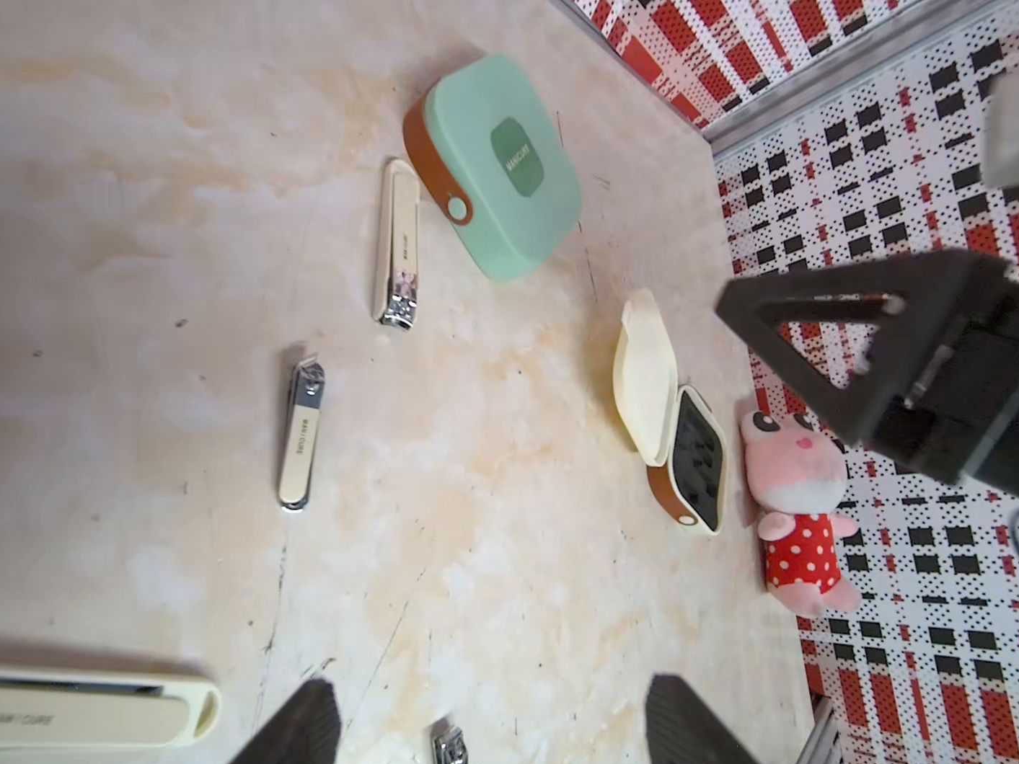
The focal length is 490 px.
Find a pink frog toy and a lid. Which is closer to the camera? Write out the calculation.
Pink frog toy: at (797, 473), depth ~ 49.6 cm
Lid: at (644, 365), depth ~ 35.2 cm
Compare the depths: 35.2 < 49.6
Closer to the camera: lid
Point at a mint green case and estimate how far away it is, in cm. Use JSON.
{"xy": [490, 127], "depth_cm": 27.7}
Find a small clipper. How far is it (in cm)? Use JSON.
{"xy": [399, 274], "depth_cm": 23.3}
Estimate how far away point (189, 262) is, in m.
0.181
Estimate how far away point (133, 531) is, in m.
0.157
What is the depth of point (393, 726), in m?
0.209
